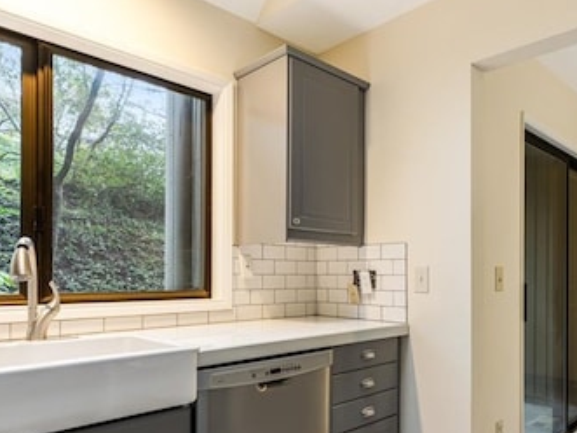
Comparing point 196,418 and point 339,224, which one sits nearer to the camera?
point 196,418

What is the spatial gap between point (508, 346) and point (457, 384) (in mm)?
574

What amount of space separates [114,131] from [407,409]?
1.86 m

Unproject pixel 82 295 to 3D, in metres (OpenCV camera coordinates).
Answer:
(-0.83, 0.34, 2.00)

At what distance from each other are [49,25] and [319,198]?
124cm

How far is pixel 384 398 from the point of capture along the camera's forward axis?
2.06 m

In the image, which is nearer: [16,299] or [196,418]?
[196,418]

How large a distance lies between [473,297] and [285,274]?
1.05 meters

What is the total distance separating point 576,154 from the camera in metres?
3.24

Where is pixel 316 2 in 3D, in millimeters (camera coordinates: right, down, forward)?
(153, -990, 2336)

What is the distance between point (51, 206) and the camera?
6.52 ft

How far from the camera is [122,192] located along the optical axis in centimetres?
222

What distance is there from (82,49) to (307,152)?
100cm

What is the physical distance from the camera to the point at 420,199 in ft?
7.17

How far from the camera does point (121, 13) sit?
7.14 ft

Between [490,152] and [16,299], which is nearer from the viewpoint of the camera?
[16,299]

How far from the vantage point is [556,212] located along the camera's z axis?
3092mm

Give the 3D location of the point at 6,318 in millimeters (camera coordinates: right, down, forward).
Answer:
(-996, 380, 1772)

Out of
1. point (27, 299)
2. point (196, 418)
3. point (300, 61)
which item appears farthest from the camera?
point (300, 61)

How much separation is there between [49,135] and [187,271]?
814mm

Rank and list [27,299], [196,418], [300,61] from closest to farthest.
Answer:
[196,418] < [27,299] < [300,61]

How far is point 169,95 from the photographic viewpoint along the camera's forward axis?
7.96 feet

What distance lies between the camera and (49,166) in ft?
6.56
